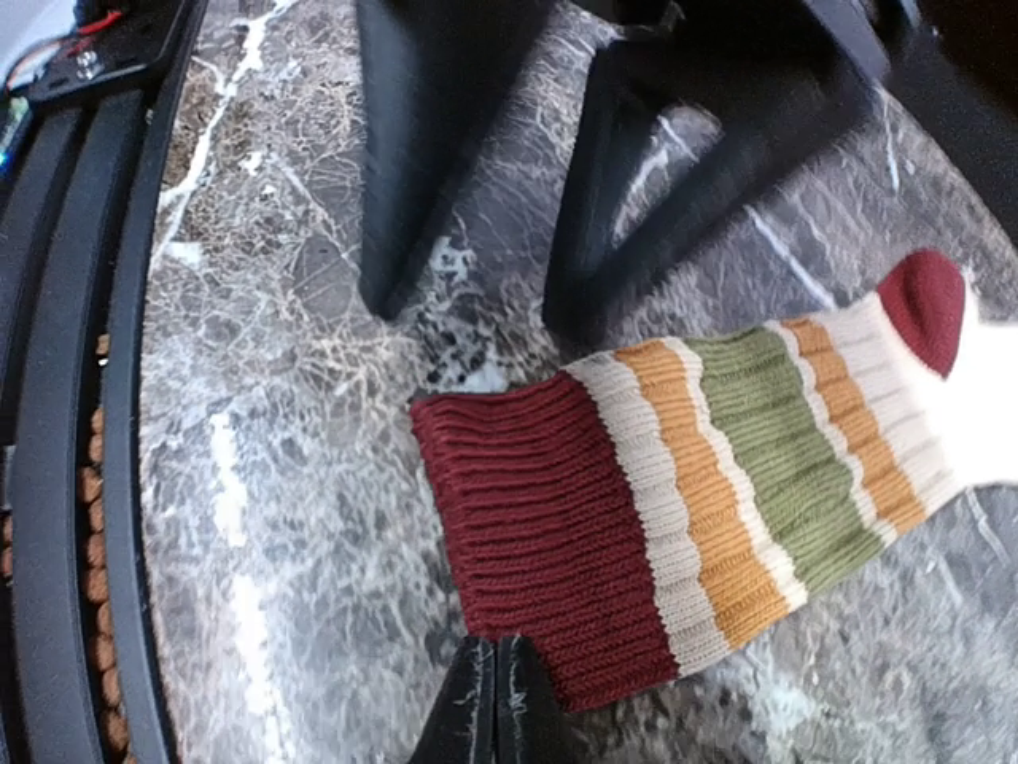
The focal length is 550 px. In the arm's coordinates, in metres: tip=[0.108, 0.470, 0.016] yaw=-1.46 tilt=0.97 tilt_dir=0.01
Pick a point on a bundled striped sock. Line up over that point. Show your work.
Bundled striped sock: at (644, 505)
Spot straight below the gripper: (491, 660)
Gap right in the image ≈ 0.034 m
Gap up in the image ≈ 0.031 m
Image right, in the arm's axes = (cos(yaw), sin(yaw)) = (cos(-1.46), sin(-1.46)) = (0.111, -0.994)
Image up, in the arm's axes = (-sin(yaw), cos(yaw)) = (0.994, 0.111)
Move = gap right * image right + gap up * image up = 0.034 * (0.111, -0.994) + 0.031 * (0.994, 0.111) = (0.035, -0.030) m
Goal = tip + move = (0.108, 0.470) + (0.035, -0.030) = (0.143, 0.440) m
Length of the move = sqrt(0.035^2 + (-0.030)^2) = 0.046 m
Lined up already (within 0.02 m)? 0.046 >= 0.02, so no
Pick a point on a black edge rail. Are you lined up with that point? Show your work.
Black edge rail: at (153, 744)
Spot straight below the gripper: (491, 660)
Gap right in the image ≈ -0.069 m
Gap up in the image ≈ -0.026 m
Image right, in the arm's axes = (cos(yaw), sin(yaw)) = (cos(-1.46), sin(-1.46)) = (0.111, -0.994)
Image up, in the arm's axes = (-sin(yaw), cos(yaw)) = (0.994, 0.111)
Move = gap right * image right + gap up * image up = -0.069 * (0.111, -0.994) + (-0.026) * (0.994, 0.111) = (-0.034, 0.066) m
Goal = tip + move = (0.108, 0.470) + (-0.034, 0.066) = (0.074, 0.536) m
Length of the move = sqrt((-0.034)^2 + 0.066^2) = 0.074 m
Lined up (within 0.02 m)? 0.074 >= 0.02, so no
